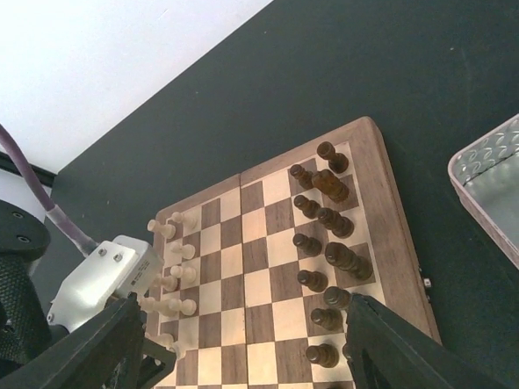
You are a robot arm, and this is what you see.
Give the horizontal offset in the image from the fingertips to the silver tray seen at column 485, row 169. Just about 17.0cm right.
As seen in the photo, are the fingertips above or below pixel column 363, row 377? The fingertips appear above pixel column 363, row 377 in the photo.
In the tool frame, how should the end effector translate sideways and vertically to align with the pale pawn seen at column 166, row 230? The gripper should go 8.8cm left and 14.0cm down.
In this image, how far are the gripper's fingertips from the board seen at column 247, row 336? Roughly 21.6cm.
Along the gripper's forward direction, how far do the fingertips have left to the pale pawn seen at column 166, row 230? Roughly 27.3cm.
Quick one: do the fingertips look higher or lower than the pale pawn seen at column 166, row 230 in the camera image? The fingertips are lower in the camera image.
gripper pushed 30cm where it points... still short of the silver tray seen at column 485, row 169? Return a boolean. False
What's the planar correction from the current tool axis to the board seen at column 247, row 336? You'd move 0.6cm right and 16.4cm down.
